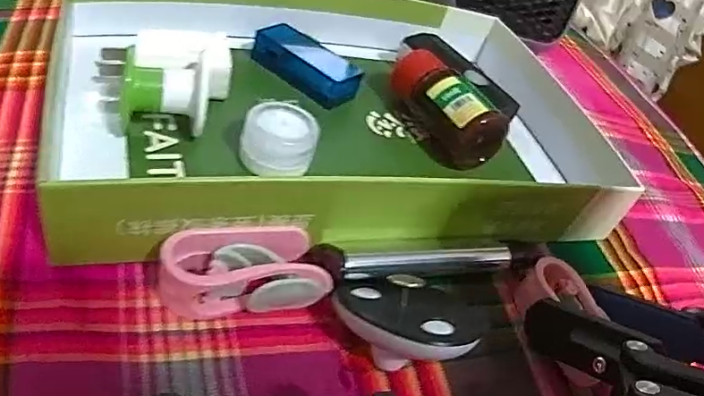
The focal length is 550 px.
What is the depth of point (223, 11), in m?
0.250
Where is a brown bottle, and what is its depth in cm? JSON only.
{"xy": [464, 124], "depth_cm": 21.1}
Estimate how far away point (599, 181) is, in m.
0.227
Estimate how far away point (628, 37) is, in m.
0.789
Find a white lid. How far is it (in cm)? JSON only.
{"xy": [281, 132], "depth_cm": 19.1}
